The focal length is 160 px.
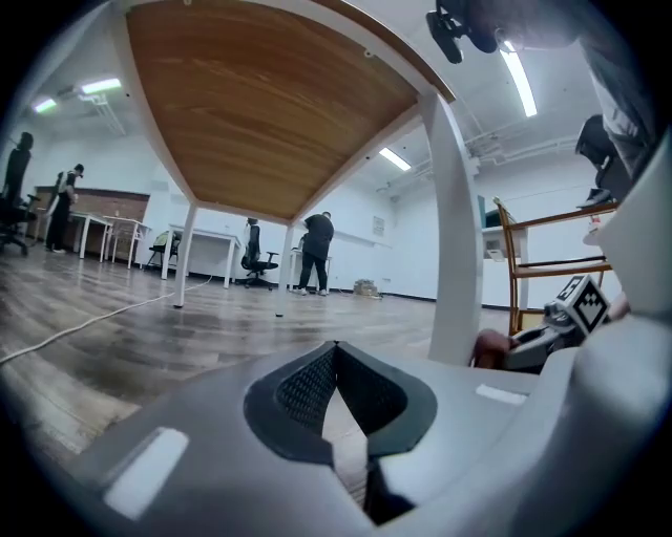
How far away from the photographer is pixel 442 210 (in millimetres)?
200

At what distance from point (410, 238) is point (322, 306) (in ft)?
11.365

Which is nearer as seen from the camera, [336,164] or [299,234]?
[336,164]

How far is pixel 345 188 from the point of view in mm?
3794

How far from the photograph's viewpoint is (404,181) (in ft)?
12.069

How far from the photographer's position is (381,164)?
11.292 feet

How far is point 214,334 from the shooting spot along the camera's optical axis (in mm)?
579

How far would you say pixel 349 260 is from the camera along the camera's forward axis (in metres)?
3.929

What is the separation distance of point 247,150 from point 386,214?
4619 millimetres

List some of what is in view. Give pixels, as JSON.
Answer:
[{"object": "cloth", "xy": [488, 347]}]

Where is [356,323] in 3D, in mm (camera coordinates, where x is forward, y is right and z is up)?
(1135, 158, -426)

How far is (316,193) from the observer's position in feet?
2.426

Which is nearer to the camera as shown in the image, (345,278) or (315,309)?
(315,309)

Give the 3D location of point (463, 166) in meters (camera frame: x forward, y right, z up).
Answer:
(0.165, 0.182, 0.143)

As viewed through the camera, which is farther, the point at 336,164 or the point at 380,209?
the point at 380,209

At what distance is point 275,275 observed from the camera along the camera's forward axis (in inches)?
120.37

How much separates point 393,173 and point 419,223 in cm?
151.6

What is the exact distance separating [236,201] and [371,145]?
0.886 m
